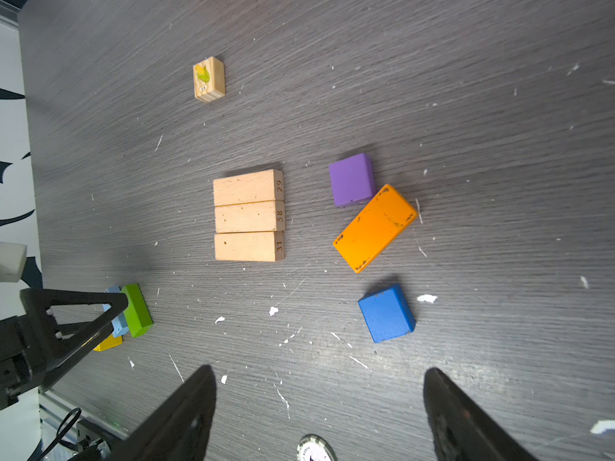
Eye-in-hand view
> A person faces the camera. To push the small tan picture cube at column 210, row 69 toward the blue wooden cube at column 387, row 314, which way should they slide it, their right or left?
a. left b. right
a. left
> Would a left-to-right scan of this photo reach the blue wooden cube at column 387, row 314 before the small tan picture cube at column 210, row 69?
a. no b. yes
a. no
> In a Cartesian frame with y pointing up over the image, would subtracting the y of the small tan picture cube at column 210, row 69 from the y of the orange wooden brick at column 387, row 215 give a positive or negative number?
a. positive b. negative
b. negative
